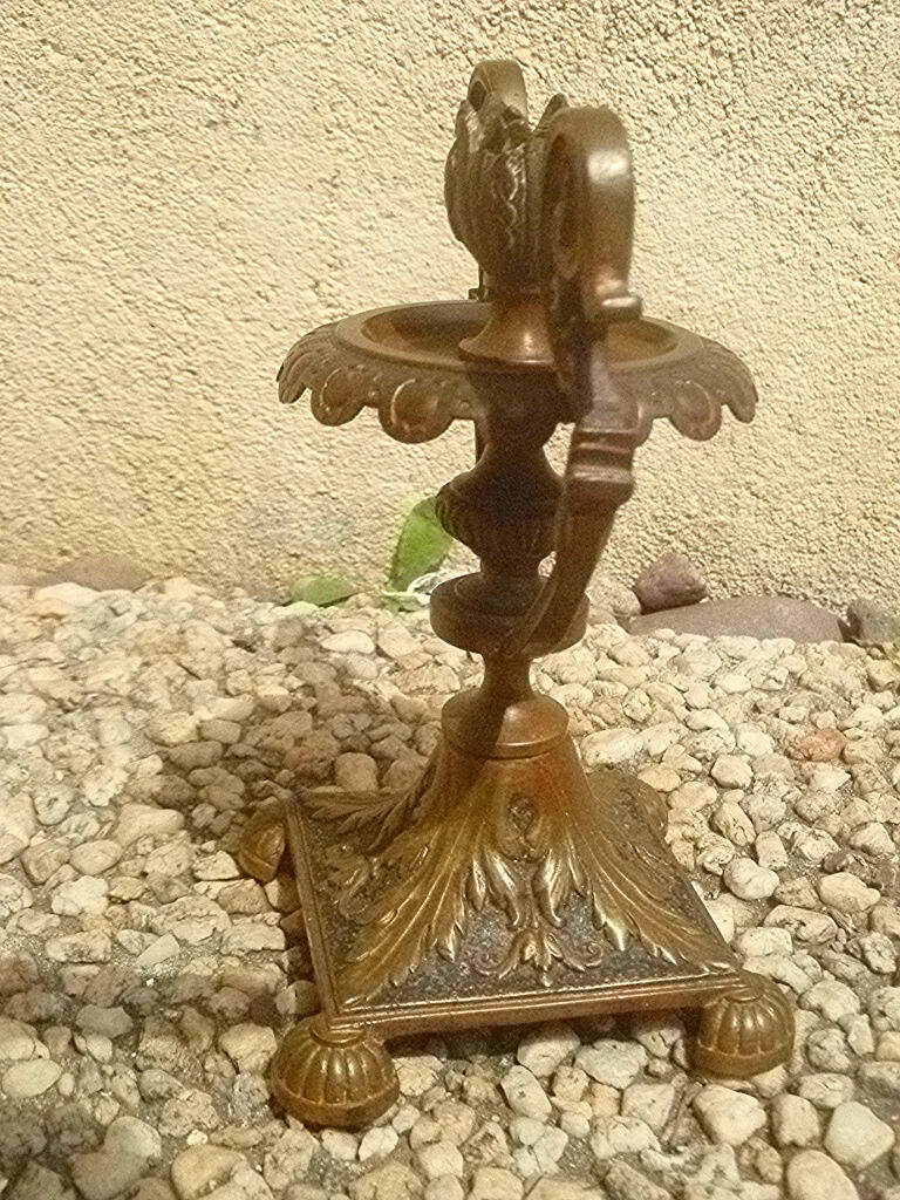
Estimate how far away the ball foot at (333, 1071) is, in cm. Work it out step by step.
Endpoints: (268, 1076), (396, 1076)
Actual size ≈ 3.0 cm
Apparent size = 396 - 268 = 128 px
Focal length ≈ 1420 px
Depth = focal length × actual size / apparent size = 1420 × 3.0 / 128 = 33.3 cm
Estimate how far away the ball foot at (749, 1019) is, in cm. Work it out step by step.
Endpoints: (744, 972), (743, 1079)
Actual size ≈ 2.7 cm
Apparent size = √((744 - 743)² + (1079 - 972)²) = 107 px
Depth = focal length × actual size / apparent size = 1420 × 2.7 / 107 = 35.8 cm
